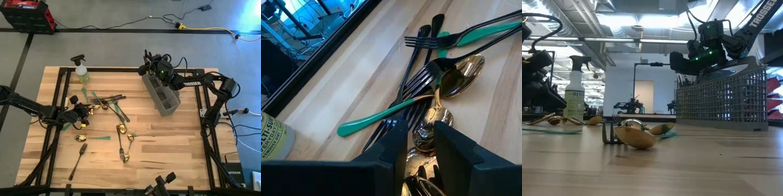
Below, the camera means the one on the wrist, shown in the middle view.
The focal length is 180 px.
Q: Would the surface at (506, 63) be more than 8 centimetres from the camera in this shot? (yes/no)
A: yes
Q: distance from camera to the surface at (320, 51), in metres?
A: 0.348 metres
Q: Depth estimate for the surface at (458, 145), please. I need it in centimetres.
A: 7.0 centimetres
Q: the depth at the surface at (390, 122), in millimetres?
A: 179 millimetres
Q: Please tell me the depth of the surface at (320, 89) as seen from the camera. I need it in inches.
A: 11.6 inches
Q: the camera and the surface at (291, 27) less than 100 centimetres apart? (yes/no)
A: no
